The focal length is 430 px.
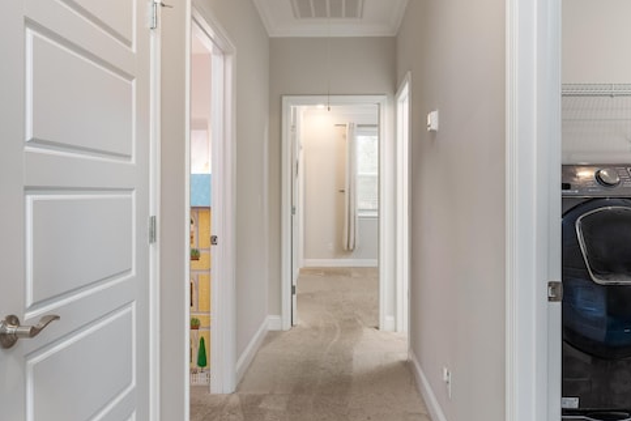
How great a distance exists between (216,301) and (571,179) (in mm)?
1992

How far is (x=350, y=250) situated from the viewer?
25.3 feet

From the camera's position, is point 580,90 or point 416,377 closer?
point 580,90

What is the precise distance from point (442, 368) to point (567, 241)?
3.20ft

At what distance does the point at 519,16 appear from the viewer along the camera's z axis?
1.25 m

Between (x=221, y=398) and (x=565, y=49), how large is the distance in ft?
8.70

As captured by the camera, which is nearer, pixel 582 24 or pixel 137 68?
pixel 137 68

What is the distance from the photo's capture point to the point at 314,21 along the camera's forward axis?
386 cm

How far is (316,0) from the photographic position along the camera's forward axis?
3459 mm

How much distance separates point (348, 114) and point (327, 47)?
3563mm

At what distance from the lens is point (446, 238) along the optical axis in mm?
2134

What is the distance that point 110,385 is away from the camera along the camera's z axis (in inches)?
52.1

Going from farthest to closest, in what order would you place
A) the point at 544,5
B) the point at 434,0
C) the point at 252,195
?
the point at 252,195
the point at 434,0
the point at 544,5

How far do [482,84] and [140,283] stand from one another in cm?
141

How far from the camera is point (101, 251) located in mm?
1272

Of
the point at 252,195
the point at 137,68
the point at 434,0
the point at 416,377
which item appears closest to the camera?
the point at 137,68

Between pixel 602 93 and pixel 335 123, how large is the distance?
582 cm

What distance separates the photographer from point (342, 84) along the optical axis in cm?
398

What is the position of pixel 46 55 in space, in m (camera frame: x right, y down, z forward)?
(-0.62, -0.36, 1.03)

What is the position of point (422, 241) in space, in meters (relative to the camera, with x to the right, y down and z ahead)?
(0.70, 0.20, 2.77)

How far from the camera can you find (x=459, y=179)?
1.89 metres

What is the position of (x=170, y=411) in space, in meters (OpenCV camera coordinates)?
(-0.59, 0.82, 1.79)

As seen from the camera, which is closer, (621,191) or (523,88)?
(523,88)
